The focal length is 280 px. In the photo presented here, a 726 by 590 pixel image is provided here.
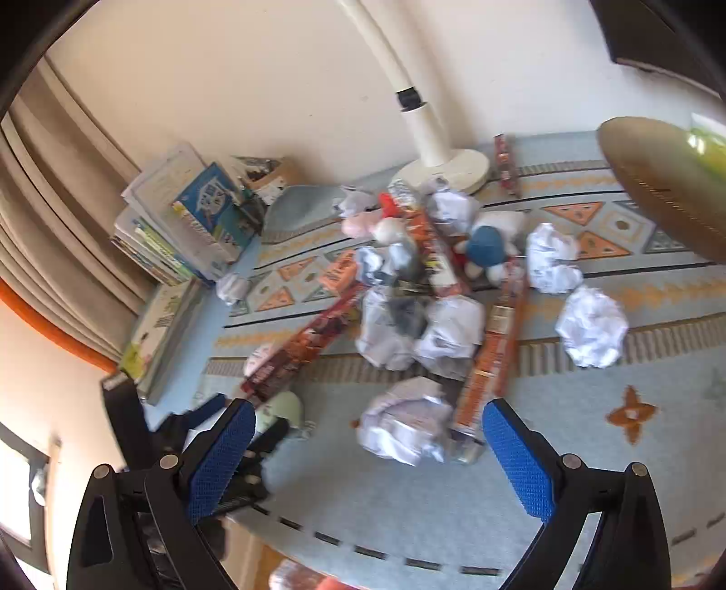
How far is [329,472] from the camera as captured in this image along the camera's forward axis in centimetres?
21.1

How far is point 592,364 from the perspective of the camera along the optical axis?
0.496 feet

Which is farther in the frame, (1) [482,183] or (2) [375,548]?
(1) [482,183]

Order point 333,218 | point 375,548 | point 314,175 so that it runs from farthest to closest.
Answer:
1. point 314,175
2. point 333,218
3. point 375,548

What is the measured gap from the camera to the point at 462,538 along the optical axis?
0.450 ft

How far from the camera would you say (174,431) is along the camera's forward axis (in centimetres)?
20.2

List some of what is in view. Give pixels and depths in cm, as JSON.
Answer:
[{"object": "crumpled paper ball", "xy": [404, 427], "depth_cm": 17.3}]

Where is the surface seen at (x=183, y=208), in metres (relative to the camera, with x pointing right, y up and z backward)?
(-0.369, 0.230, -0.445)

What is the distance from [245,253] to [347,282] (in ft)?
1.26

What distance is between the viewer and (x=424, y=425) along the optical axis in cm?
17.2

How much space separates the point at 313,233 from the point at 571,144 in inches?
18.53

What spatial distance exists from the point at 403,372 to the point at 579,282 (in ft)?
0.59

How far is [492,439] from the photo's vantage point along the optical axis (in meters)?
0.10

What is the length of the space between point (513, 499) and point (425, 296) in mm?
167

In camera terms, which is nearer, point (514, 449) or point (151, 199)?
point (514, 449)

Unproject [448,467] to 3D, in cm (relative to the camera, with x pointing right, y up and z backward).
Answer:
(5.8, -10.2, -17.2)

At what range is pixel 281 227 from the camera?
51.0cm

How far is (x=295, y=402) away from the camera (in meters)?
0.26
